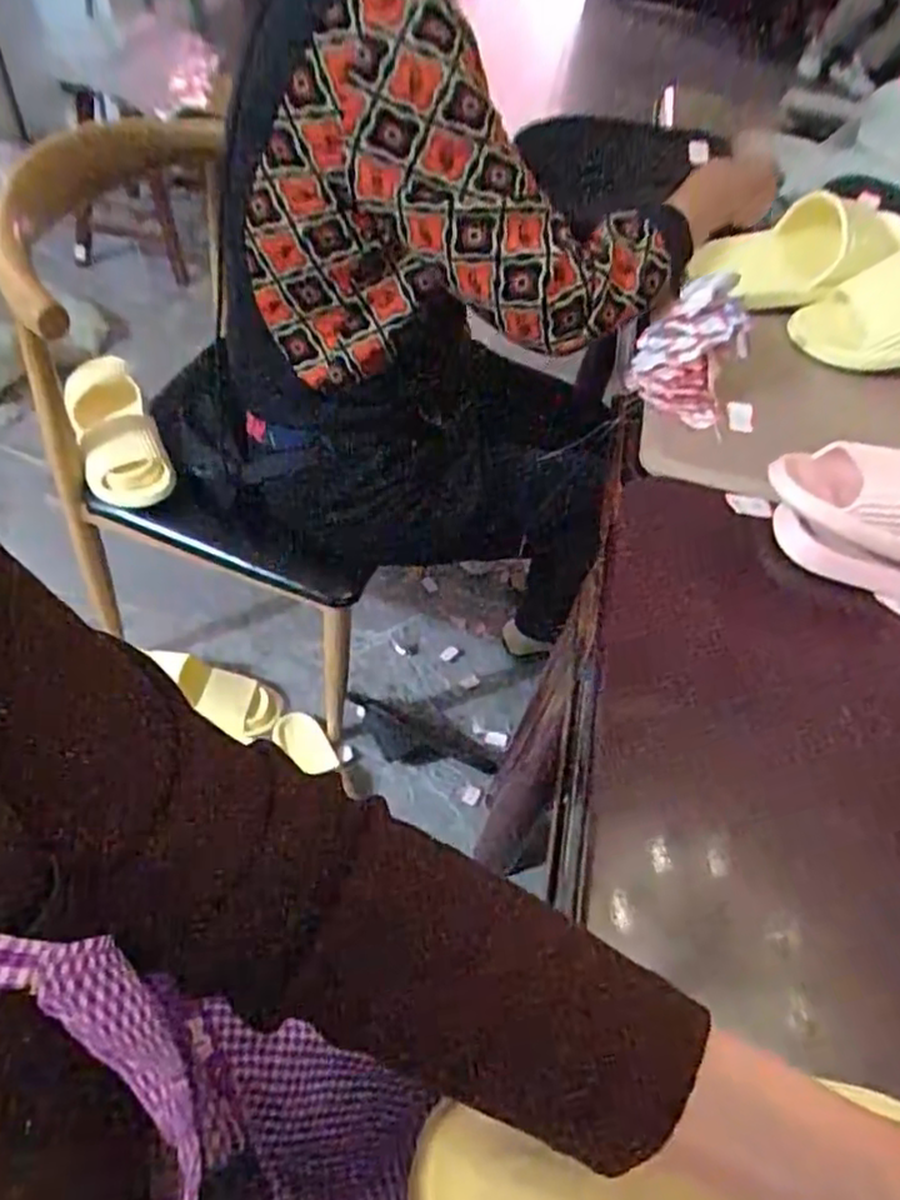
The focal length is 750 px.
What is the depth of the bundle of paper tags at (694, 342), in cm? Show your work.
Endpoints: (735, 274), (677, 419)
Physical size ≈ 13.7 cm
Apparent size = sqrt((735 - 677)^2 + (419 - 274)^2) = 156 px
Depth = focal length * physical size / apparent size = 750 * 13.7 / 156 = 65.9 cm
